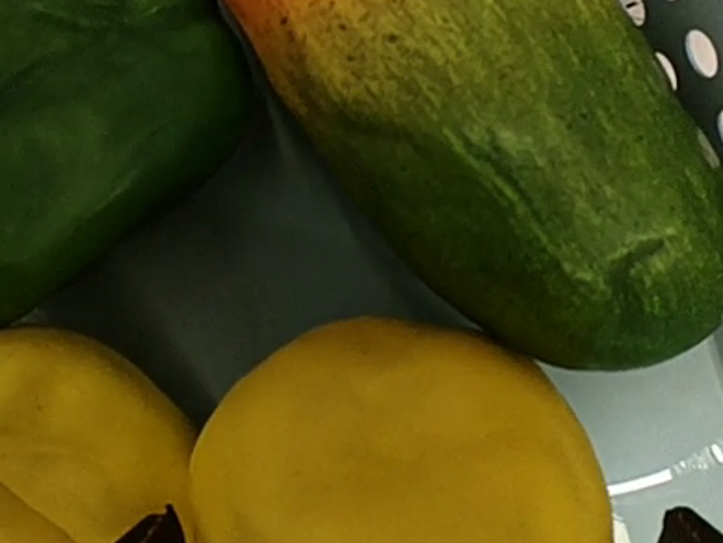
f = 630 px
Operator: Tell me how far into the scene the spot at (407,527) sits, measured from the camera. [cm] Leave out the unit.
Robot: 7.6
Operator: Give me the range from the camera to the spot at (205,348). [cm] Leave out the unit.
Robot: 13.8
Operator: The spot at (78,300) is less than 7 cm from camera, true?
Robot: No.
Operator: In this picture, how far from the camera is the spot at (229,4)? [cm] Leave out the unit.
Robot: 9.3
